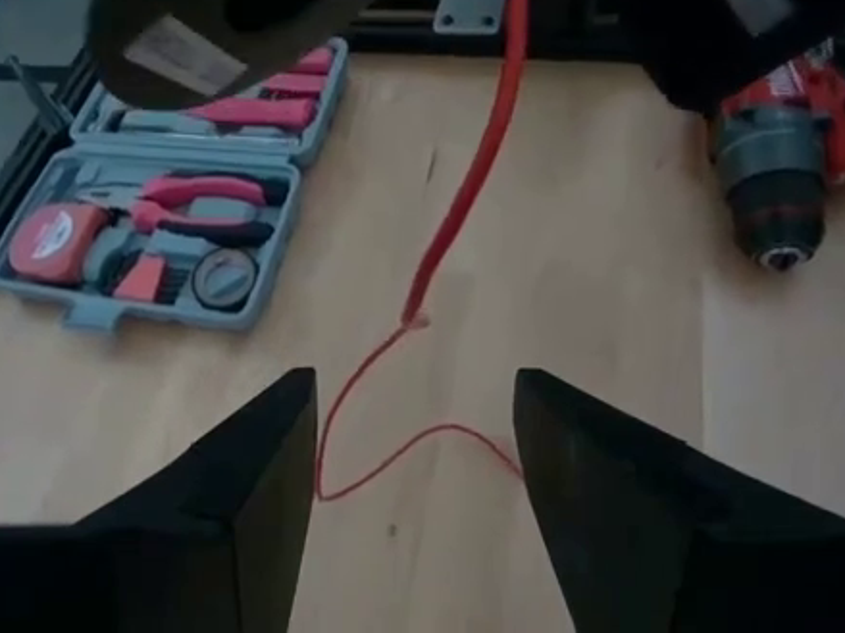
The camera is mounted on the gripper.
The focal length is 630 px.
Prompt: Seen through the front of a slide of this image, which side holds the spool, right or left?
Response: left

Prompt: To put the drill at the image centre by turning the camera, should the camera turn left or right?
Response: right

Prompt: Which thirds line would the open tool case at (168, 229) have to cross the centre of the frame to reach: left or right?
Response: right

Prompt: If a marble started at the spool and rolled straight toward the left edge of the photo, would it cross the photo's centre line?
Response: no

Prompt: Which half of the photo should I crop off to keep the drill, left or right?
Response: left

